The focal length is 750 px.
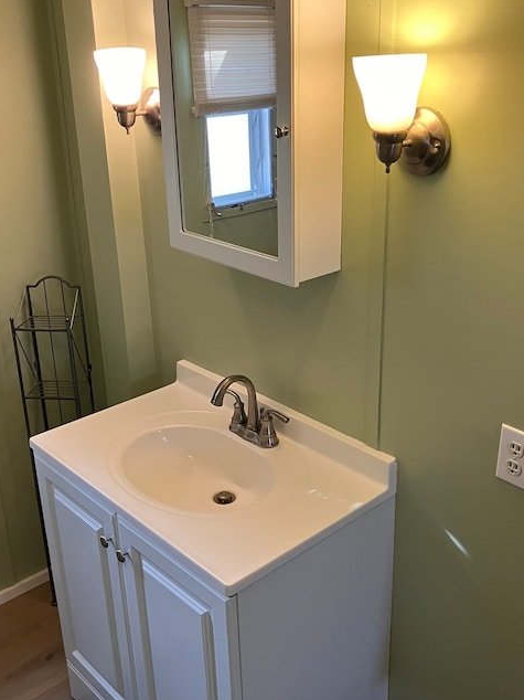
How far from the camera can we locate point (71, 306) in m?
2.50

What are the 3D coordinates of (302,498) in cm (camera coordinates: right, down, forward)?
(9, 33, 166)

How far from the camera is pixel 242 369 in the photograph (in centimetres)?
203

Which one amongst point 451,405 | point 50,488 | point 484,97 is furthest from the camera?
point 50,488

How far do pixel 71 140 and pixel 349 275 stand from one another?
3.65 ft

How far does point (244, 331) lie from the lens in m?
1.97

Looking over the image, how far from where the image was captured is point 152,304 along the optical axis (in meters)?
2.29

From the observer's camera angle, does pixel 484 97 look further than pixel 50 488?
No

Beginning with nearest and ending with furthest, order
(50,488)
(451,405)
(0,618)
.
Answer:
(451,405) < (50,488) < (0,618)

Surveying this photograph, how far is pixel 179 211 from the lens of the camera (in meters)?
1.85

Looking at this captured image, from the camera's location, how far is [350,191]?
1567 millimetres

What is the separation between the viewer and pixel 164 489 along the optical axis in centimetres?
190

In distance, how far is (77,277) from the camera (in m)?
2.47

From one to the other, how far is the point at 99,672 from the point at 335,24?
170cm

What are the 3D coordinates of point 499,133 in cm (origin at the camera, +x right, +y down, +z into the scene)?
(41, -37, 129)

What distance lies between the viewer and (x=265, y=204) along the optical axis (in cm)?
160

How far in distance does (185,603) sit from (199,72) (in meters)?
1.16

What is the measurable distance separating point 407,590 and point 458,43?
1182 mm

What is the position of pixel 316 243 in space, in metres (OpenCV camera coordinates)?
(0.11, -0.22, 1.58)

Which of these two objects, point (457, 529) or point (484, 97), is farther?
point (457, 529)

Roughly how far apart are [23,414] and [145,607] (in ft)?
3.26

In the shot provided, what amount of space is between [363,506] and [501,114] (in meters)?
0.84
